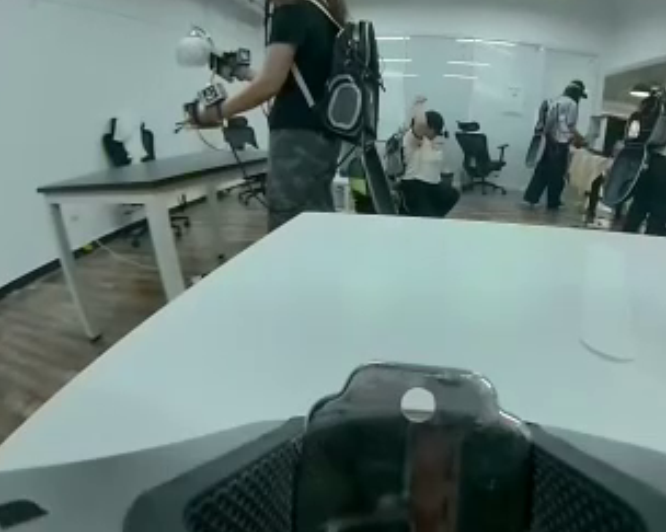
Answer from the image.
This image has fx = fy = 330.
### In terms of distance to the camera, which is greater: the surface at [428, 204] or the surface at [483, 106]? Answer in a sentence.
Depth comparison of the surface at [428, 204] and the surface at [483, 106]: the farther is the surface at [483, 106].

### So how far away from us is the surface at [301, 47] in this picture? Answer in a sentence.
The camera sees the surface at [301, 47] at a depth of 90cm.

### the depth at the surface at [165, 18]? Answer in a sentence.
The estimated depth of the surface at [165, 18] from the camera is 293cm.

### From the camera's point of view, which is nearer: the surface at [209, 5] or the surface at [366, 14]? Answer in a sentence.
Between the surface at [366, 14] and the surface at [209, 5], the nearer to the camera turns out to be the surface at [209, 5].

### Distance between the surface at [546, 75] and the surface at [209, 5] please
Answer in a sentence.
The 3D distance between the surface at [546, 75] and the surface at [209, 5] comes to 471cm.

